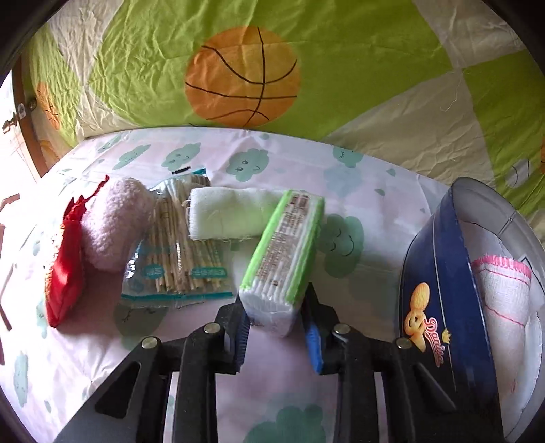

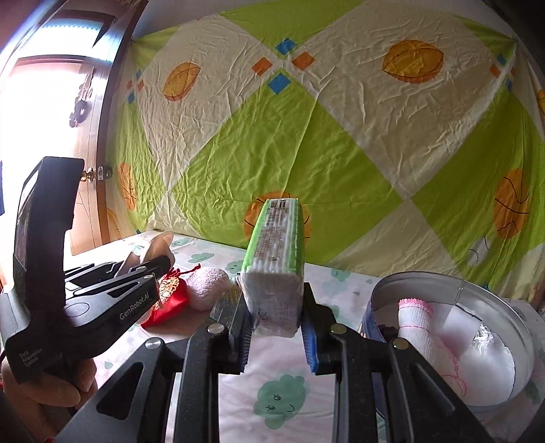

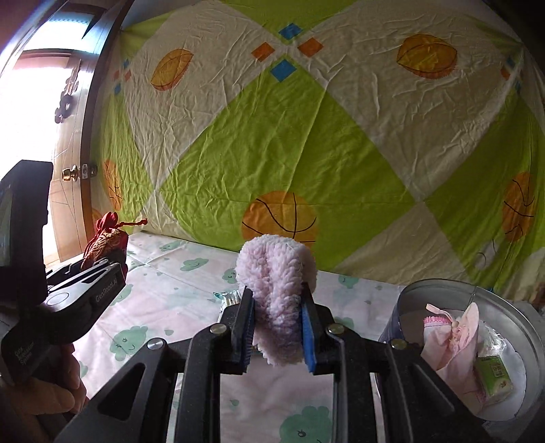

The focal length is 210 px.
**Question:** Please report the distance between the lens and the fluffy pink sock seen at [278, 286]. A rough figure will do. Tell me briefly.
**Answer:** The camera is 11 cm from the fluffy pink sock seen at [278, 286].

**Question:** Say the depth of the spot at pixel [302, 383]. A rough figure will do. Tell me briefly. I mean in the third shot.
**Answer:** Depth: 17 cm.

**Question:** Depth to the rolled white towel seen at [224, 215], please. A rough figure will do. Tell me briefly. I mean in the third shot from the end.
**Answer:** 12 cm, roughly.

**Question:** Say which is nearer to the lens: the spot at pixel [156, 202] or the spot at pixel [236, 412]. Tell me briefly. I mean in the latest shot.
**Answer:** Going with the spot at pixel [236, 412].

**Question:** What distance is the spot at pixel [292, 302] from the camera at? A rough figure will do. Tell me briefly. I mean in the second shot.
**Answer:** Maybe 9 cm.

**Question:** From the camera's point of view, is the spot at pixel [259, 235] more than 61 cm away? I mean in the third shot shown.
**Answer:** no

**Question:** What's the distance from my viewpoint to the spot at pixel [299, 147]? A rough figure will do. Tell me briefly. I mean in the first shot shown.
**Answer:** Approximately 25 cm.

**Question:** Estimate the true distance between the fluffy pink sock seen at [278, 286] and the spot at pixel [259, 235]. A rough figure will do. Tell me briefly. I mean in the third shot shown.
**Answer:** It's about 30 cm.

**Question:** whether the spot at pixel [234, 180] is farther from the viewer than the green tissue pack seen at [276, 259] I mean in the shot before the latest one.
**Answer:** yes

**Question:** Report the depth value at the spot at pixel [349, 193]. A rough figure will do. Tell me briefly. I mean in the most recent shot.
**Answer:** 32 cm or so.

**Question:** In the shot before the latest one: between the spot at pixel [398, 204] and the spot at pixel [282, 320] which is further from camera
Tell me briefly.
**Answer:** The spot at pixel [398, 204] is farther.

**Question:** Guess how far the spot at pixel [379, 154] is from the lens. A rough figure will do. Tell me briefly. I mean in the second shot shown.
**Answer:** 32 cm.

